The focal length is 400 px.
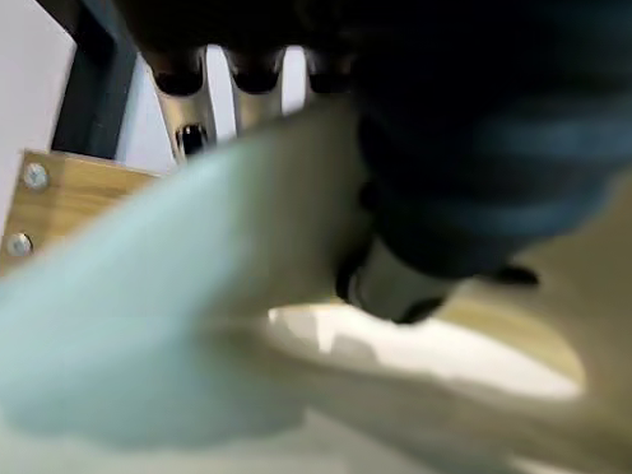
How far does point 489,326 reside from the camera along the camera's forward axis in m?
0.107

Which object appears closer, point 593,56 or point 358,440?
point 593,56

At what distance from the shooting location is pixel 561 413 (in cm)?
11.2

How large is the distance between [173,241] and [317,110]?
0.036m

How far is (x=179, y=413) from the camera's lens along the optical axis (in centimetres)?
7.8

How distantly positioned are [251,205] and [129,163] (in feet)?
0.368

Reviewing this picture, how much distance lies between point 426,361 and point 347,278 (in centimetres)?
3.2

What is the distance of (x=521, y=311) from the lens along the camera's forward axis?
10.5 cm

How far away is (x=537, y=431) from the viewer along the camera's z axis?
0.106 m

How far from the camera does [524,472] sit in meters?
0.063

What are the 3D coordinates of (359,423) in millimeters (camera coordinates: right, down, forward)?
(9, 40, 85)

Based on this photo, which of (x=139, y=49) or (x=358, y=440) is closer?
(x=358, y=440)

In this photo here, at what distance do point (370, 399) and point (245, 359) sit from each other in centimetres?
3.1

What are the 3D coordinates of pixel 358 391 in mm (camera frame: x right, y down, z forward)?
(10, 36, 92)

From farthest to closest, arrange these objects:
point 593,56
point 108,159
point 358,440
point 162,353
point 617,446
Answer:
point 108,159
point 617,446
point 162,353
point 358,440
point 593,56

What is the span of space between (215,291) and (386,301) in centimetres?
3.7

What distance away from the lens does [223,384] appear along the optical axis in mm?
89

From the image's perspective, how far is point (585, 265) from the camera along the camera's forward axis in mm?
84

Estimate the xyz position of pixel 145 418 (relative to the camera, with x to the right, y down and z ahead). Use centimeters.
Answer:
(-3.2, 3.4, 7.5)

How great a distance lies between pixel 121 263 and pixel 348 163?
46 millimetres

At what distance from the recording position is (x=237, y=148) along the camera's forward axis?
7.1 centimetres

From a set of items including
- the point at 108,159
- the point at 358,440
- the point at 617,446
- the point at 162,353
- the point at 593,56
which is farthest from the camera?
the point at 108,159

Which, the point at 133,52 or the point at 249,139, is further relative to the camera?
the point at 133,52
